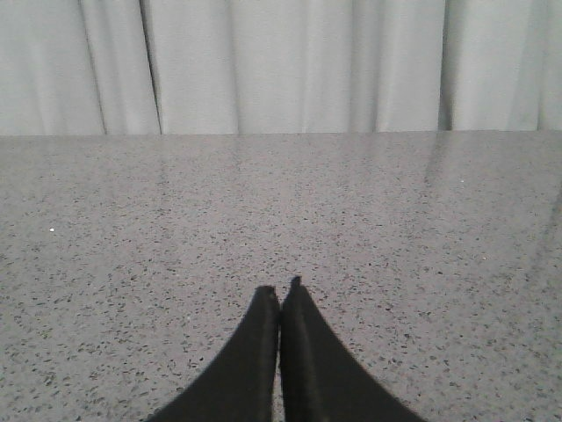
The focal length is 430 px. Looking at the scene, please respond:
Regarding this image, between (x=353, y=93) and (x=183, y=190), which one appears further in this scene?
(x=353, y=93)

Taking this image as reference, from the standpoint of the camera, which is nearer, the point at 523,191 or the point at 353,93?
the point at 523,191

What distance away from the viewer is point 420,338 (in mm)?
236

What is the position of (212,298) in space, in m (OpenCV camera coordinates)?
(-0.042, 0.064, 0.263)

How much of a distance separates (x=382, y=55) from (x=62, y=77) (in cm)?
41.1

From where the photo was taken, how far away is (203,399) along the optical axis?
0.066 meters

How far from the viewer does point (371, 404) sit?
66 millimetres

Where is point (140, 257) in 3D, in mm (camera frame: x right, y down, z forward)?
(-99, 45, 305)

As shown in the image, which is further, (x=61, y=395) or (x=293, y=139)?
(x=293, y=139)

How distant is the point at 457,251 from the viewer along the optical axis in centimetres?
32.1

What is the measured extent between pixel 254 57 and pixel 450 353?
465 mm

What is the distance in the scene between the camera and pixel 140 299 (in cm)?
26.2

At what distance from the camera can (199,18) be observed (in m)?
0.530

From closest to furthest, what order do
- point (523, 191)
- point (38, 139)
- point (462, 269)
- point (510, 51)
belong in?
point (462, 269), point (523, 191), point (38, 139), point (510, 51)

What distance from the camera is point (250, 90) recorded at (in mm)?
603

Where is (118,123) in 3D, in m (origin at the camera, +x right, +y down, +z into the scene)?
(-0.217, -0.093, 0.577)

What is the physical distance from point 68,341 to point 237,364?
19.0cm

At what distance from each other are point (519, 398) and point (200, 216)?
252 millimetres

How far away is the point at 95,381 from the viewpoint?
205mm

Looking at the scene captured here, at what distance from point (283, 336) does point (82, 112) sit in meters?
0.544

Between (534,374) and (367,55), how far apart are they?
47.2 cm

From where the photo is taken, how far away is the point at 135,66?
0.542 metres

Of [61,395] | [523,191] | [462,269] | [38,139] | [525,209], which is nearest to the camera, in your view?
[61,395]
